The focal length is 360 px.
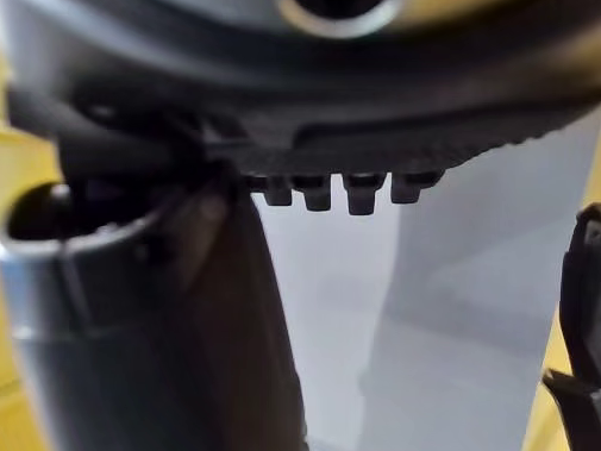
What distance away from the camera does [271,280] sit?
76mm

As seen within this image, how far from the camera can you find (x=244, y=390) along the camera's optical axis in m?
0.067

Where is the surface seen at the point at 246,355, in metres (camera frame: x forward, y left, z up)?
(0.067, 0.010, -0.024)

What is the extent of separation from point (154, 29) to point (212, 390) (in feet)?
0.185

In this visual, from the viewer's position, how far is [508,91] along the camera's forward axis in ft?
0.184

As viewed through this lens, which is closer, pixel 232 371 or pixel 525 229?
pixel 232 371

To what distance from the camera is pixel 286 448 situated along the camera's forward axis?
7.7 cm

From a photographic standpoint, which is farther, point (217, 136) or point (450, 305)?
point (450, 305)

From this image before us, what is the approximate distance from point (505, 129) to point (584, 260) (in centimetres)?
7.2

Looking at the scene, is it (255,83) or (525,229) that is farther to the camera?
(525,229)

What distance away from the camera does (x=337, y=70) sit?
5.2cm

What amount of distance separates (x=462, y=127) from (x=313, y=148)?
0.026m

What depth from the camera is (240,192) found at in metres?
0.068

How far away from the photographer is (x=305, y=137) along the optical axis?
6.3 centimetres

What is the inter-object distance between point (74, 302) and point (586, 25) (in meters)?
0.083

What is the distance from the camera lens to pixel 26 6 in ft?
0.158

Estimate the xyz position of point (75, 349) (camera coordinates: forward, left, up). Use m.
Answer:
(0.052, 0.033, -0.018)

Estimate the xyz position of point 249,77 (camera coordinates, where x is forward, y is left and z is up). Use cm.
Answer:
(5.2, 0.7, 2.1)

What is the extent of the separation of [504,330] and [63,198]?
0.549ft

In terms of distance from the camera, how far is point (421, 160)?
0.073 metres

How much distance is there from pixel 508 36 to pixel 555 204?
0.379ft
